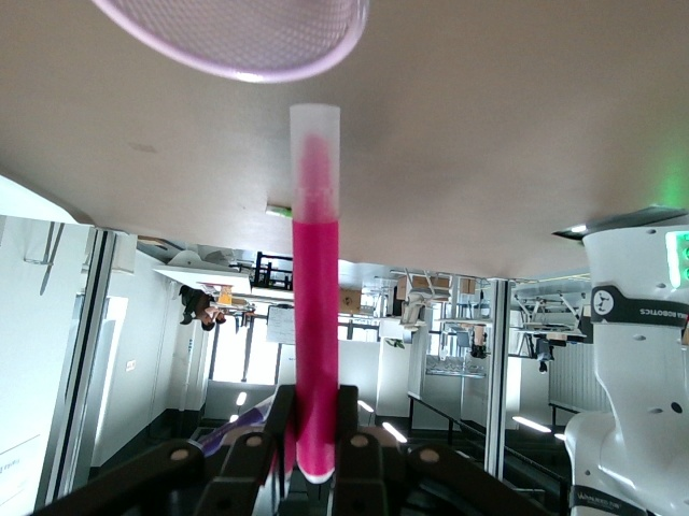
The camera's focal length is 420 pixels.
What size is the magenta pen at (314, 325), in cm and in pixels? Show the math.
Real span: about 12.3 cm
Opposite edges: (314, 104), (314, 482)
Span in the image = 482 - 104 = 378 px
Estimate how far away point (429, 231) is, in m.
0.775
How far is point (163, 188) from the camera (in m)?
0.670
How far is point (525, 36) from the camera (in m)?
0.260
